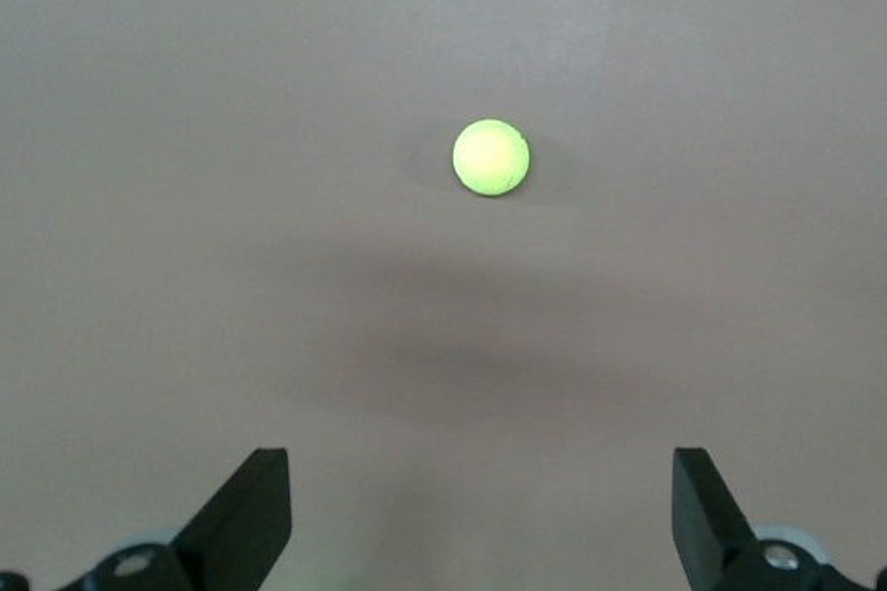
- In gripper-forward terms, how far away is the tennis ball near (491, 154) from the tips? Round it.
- 0.40 m.
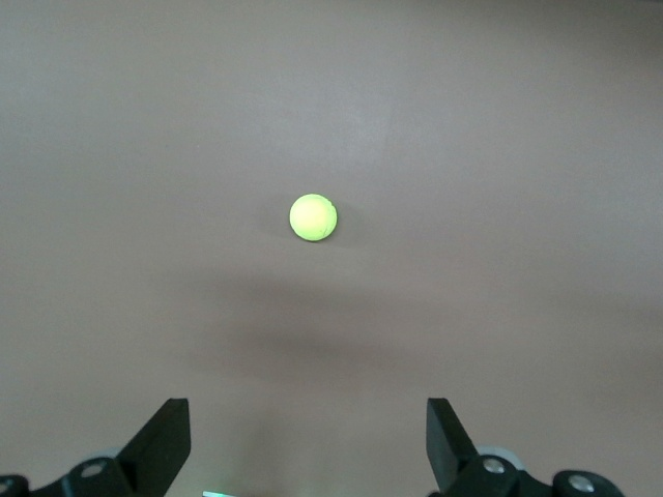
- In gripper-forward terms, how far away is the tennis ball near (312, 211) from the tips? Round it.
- 0.40 m.
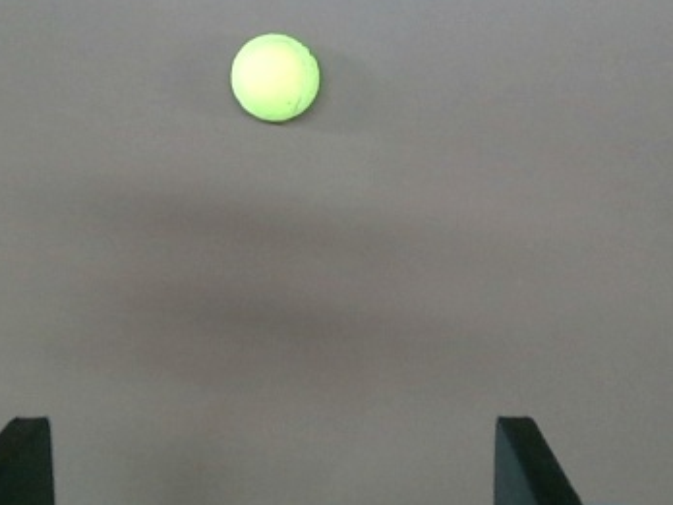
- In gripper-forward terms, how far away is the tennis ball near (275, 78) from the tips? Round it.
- 0.40 m.
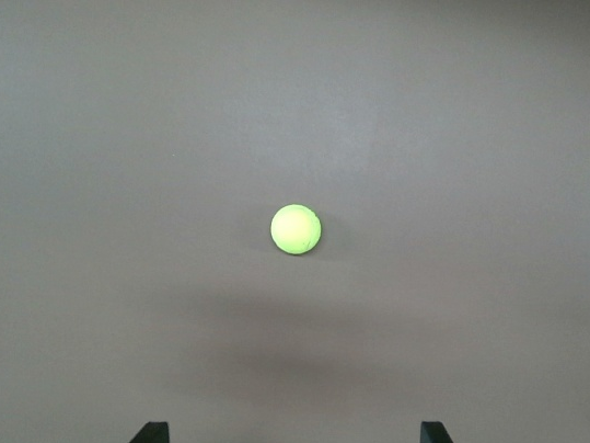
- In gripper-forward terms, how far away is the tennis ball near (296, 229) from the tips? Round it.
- 0.40 m.
